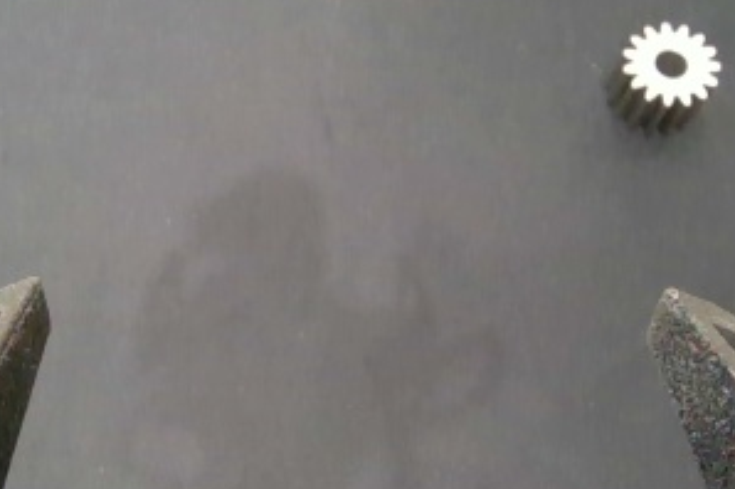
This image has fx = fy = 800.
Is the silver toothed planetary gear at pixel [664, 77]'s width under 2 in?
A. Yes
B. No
A. Yes
